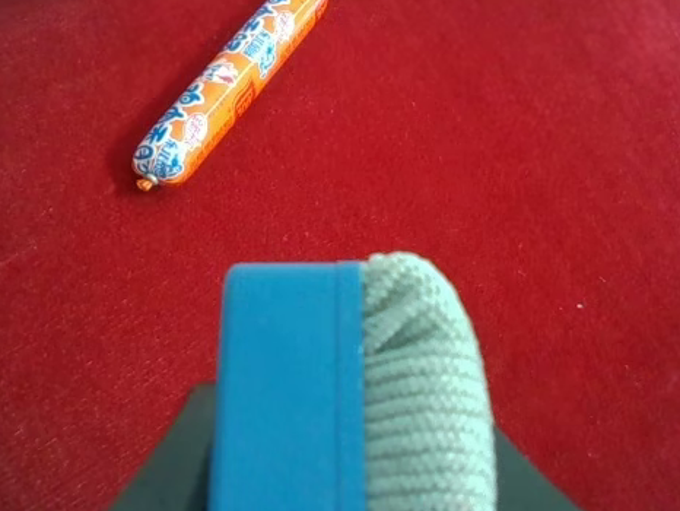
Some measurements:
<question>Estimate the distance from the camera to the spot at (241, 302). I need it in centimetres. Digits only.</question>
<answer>8.9</answer>
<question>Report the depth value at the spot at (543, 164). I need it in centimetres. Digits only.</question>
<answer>56.9</answer>
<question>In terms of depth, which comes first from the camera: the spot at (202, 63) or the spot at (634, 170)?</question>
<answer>spot at (202, 63)</answer>
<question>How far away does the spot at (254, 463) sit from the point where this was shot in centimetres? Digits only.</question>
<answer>8.2</answer>
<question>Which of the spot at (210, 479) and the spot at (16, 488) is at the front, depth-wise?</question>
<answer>spot at (210, 479)</answer>
